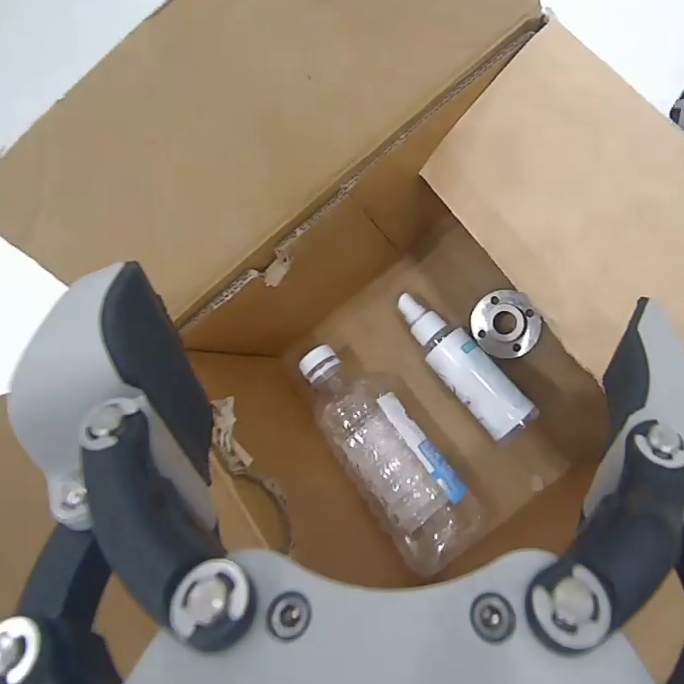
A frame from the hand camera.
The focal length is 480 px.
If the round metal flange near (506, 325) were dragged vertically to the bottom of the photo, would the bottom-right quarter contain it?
Yes
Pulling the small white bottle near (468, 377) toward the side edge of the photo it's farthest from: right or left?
Left
